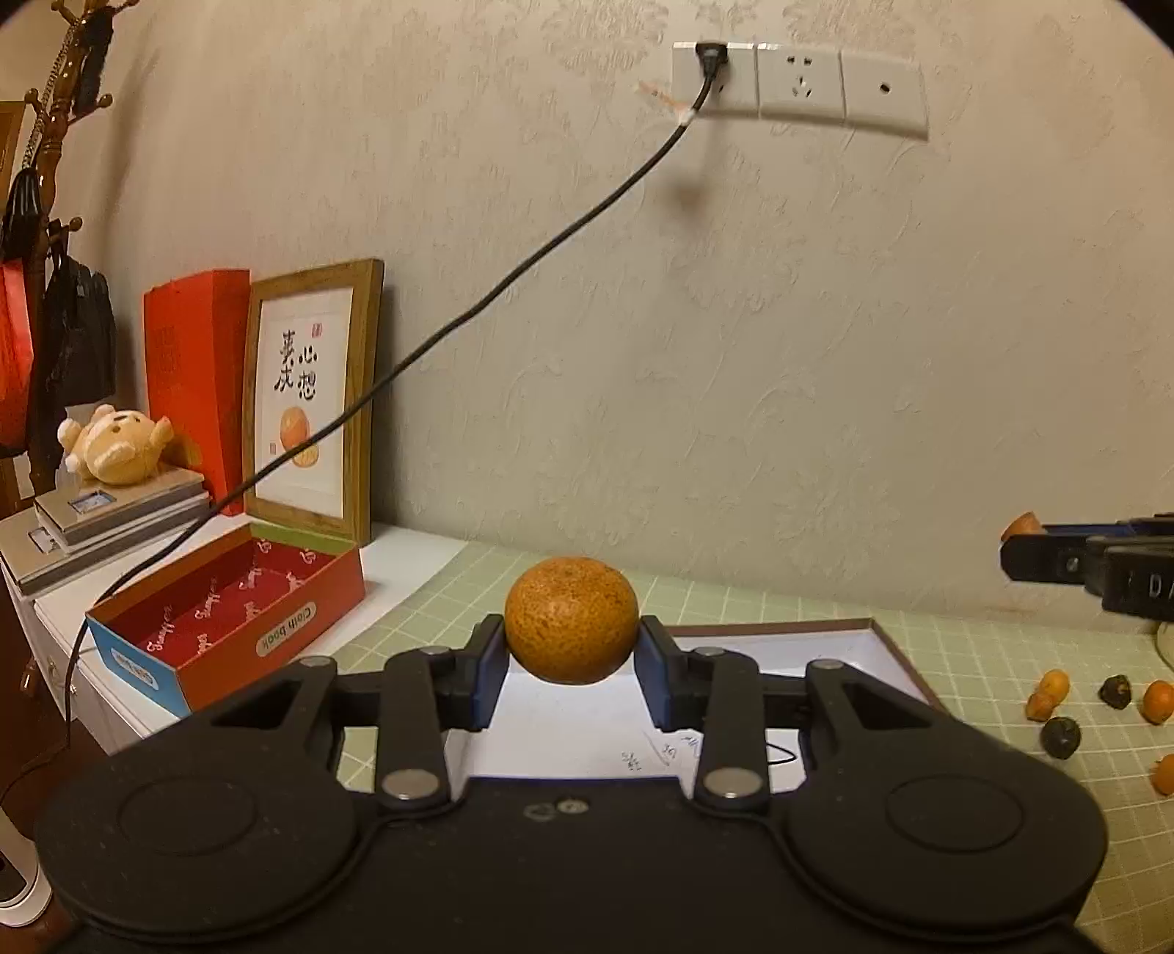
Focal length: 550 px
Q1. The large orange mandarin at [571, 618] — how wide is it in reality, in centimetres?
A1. It measures about 3.6 centimetres.

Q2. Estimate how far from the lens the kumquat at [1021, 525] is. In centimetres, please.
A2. Estimated at 16.6 centimetres.

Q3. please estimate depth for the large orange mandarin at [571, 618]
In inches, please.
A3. It's about 5.4 inches away.

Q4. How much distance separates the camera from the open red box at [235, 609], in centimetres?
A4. Roughly 47.6 centimetres.

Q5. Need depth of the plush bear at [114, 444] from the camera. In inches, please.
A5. Looks like 23.0 inches.

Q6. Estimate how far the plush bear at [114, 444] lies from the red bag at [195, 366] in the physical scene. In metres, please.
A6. 0.175 metres or so.

